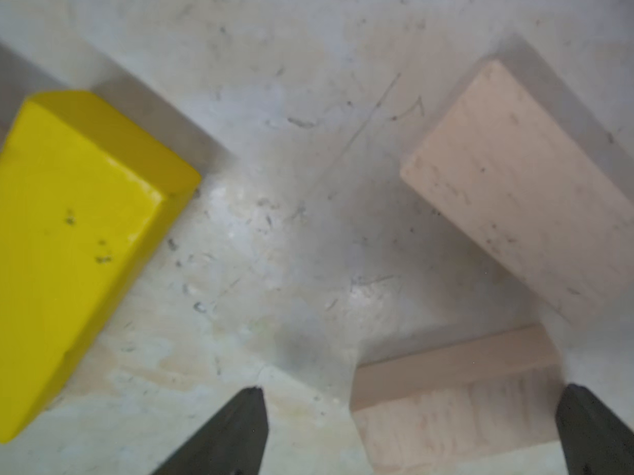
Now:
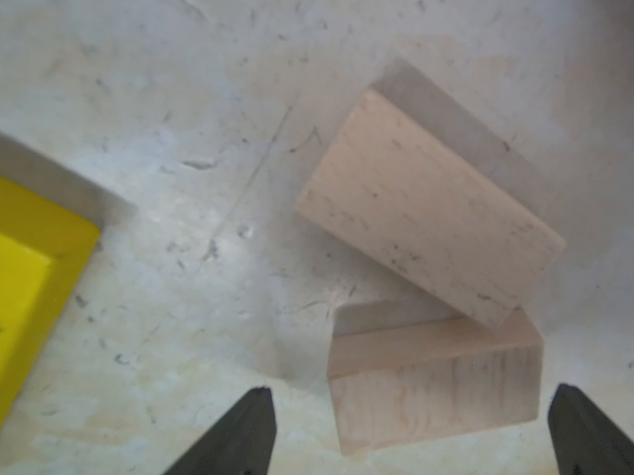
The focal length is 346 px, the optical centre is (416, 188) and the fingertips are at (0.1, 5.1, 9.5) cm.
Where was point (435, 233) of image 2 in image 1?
[535, 217]
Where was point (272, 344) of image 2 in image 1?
[342, 313]
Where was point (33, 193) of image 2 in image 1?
[146, 134]
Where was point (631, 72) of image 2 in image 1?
out of view
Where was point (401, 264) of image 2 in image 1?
[495, 245]
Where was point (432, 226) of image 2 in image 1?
[533, 209]
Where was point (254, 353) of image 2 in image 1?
[324, 319]
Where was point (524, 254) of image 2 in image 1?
[622, 251]
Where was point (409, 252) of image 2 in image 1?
[506, 234]
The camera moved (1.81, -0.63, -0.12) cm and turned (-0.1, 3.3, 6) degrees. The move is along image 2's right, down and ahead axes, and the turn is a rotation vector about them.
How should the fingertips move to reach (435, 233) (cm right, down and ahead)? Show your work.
Match in image 1: (535, 217)
Lens distortion: small
Corrected for the turn = (535, 217) rotated by (0.1, -3.3, -6) degrees = (515, 205)
Disparity in x = 515 - 435 = 80 px
Pixels from centre = 515 - 416 = 99 px
Depth = (focal length * move right - pixels from centre * move ahead) / disparity = (346 * 1.81 - 99 * (-0.12)) / 80 = (626.26 - (-11.88)) / 80 = 638.14 / 80 = 8.0 cm
Right of the camera = (x - centre x) * depth / focal length = (435 - 416) * 8.0 / 346 = 0.4 cm
Down from the camera = (y - centre y) * depth / focal length = (233 - 188) * 8.0 / 346 = 1.0 cm
Offset = (right, down, depth) - fingertips = (0.4, 1.0, 8.0) - (0.1, 5.1, 9.5) = (0.3, -4.1, -1.5) cm
Between the fingers? no
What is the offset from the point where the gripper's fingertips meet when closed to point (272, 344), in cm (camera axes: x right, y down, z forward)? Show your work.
Match in image 1: (342, 313)
Lens distortion: small
Corrected for the turn = (342, 313) rotated by (0.1, -3.3, -6) degrees = (335, 322)
Disparity in x = 335 - 272 = 63 px
Pixels from centre = 335 - 416 = -81 px
Depth = (focal length * move right - pixels from centre * move ahead) / disparity = (346 * 1.81 - (-81) * (-0.12)) / 63 = (626.26 - 9.72) / 63 = 616.54 / 63 = 9.8 cm
Right of the camera: about -4.1 cm
Down from the camera: about 4.1 cm
Offset = (right, down, depth) - fingertips = (-4.1, 4.1, 9.8) - (0.1, 5.1, 9.5) = (-4.2, -1.0, 0.3) cm
Between the fingers? maybe
